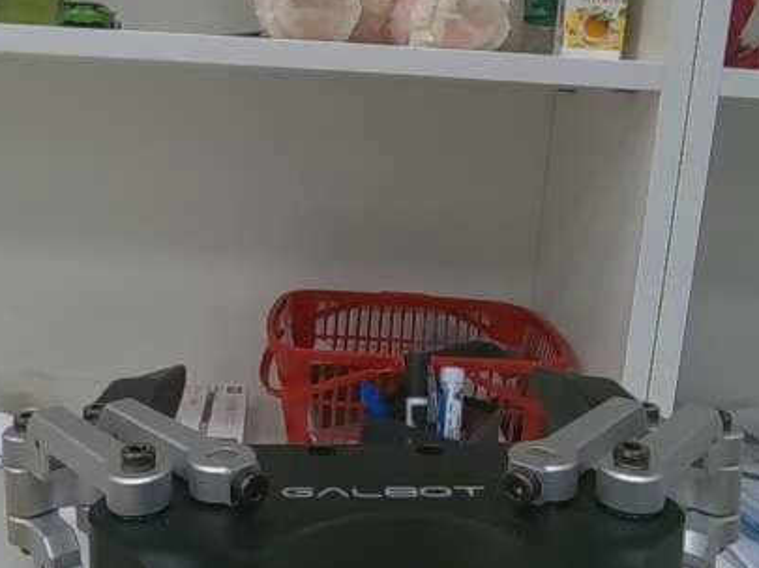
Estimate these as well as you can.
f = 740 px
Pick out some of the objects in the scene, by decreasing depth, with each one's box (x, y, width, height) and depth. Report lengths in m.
- red plastic basket: [260, 291, 315, 153], 0.707 m
- white box: [176, 382, 71, 60], 0.641 m

